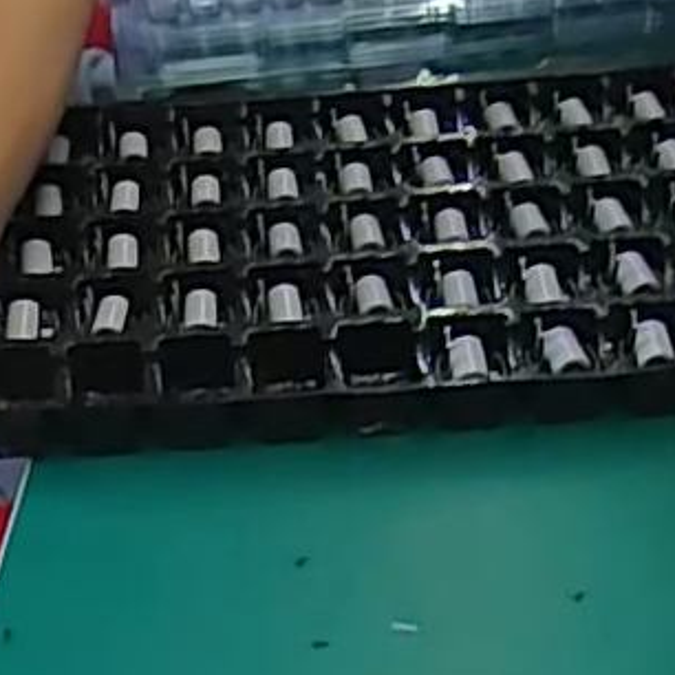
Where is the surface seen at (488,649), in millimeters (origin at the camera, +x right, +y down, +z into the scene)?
(46, 96, 383)

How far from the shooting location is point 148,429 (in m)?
0.442

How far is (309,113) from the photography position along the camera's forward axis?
0.553 m

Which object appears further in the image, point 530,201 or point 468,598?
point 530,201

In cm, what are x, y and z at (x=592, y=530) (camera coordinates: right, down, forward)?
(8.3, 6.3, 41.1)

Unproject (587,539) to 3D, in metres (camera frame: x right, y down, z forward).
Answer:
(0.082, 0.066, 0.409)

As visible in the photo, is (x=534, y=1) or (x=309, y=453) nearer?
(x=309, y=453)

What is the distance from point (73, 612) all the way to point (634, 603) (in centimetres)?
17.9

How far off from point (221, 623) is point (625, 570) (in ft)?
0.426

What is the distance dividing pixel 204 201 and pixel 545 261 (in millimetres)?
144

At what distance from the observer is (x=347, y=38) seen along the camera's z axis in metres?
0.605

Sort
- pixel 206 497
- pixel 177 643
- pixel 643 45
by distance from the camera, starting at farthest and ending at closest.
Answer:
pixel 643 45
pixel 206 497
pixel 177 643

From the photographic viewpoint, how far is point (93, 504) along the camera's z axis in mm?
438

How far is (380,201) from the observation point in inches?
20.39

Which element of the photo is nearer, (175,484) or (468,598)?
(468,598)

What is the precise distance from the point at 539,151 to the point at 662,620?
0.224 metres

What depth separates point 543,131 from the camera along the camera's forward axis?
0.542 m

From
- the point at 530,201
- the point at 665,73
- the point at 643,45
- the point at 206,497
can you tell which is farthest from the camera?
the point at 643,45

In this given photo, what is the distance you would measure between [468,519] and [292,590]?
63 millimetres

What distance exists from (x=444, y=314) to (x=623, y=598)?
0.126 m

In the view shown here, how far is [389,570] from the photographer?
40.3cm

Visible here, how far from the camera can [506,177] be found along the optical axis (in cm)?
52.8

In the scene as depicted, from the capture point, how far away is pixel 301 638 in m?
0.389
